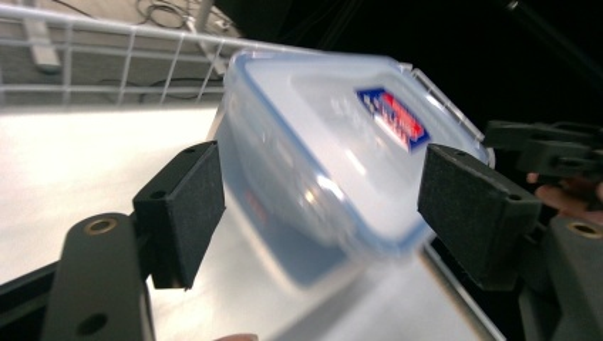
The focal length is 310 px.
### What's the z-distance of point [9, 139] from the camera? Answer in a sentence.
Relative to the camera, point [9, 139] sits at a depth of 325 millimetres.

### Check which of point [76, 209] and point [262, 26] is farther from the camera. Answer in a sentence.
In this photo, of point [76, 209] and point [262, 26], the more distant one is point [262, 26].

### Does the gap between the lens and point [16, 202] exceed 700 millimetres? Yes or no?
No

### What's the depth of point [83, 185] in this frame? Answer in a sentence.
Relative to the camera, point [83, 185] sits at a depth of 336 millimetres.

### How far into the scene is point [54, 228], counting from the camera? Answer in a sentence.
From where the picture was taken, point [54, 228] is about 298 millimetres away.

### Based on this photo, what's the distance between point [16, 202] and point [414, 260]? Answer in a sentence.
A straight line from point [16, 202] to point [414, 260] would be 550 millimetres long.

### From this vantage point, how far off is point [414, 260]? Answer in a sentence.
The z-distance from the camera to point [414, 260] is 543 millimetres.

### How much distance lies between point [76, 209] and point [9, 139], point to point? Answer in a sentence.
The distance of point [76, 209] from point [9, 139] is about 106 millimetres.

